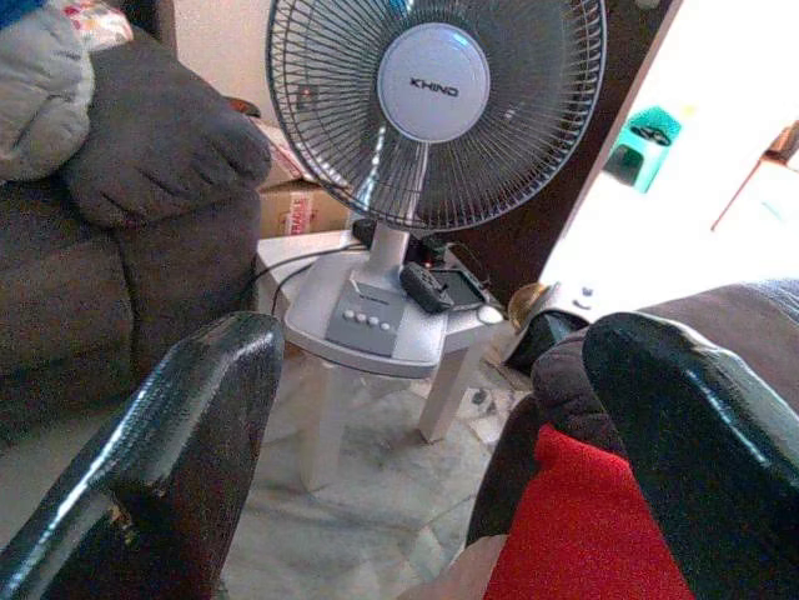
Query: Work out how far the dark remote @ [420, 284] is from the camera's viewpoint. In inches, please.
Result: 31.2 inches
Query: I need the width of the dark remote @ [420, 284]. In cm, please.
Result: 4.8 centimetres
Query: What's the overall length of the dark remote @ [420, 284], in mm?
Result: 96 millimetres
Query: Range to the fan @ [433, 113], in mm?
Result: 492 millimetres
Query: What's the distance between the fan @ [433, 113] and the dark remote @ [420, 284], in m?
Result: 0.342 metres
